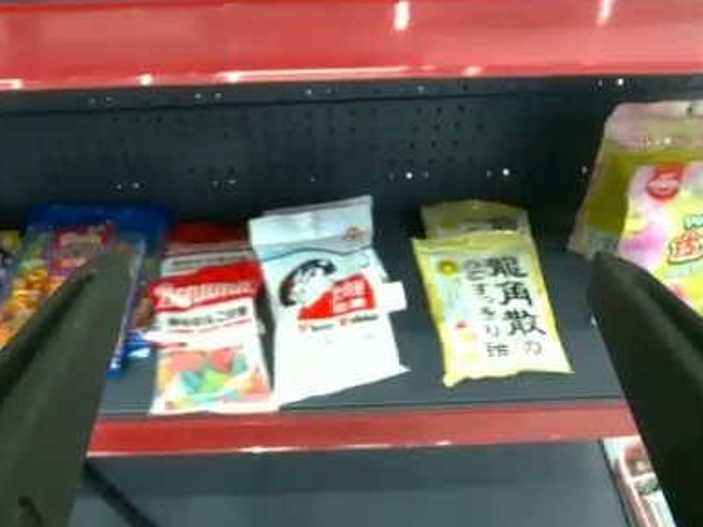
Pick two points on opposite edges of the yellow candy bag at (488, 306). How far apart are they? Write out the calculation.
Real span ≈ 13.1 cm
Endpoints: (433, 319), (546, 294)
Span in pixels = sqrt((546 - 433)^2 + (319 - 294)^2) = 116 px
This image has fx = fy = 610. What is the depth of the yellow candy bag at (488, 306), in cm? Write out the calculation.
Depth = focal length * real span / span in pixels = 610 * 13.1 / 116 = 68.9 cm
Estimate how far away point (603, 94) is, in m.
0.673
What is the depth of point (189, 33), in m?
0.293
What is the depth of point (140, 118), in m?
0.686
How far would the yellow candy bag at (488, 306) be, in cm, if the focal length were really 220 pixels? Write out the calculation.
Depth = focal length * real span / span in pixels = 220 * 13.1 / 116 = 24.8 cm
